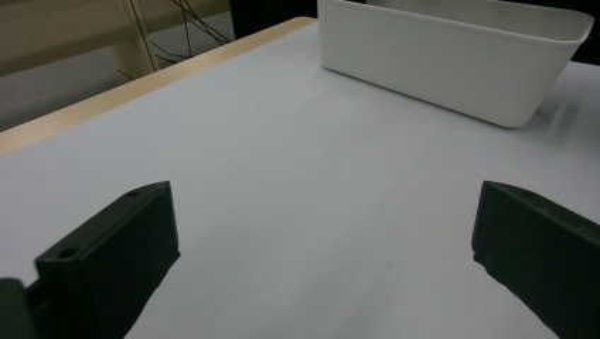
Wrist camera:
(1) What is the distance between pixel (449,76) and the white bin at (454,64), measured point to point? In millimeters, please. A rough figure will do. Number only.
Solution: 15
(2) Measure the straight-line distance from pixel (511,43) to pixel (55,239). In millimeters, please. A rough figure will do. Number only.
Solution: 413
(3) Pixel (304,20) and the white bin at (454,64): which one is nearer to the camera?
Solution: white bin at (454,64)
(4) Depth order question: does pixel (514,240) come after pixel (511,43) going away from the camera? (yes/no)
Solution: No.
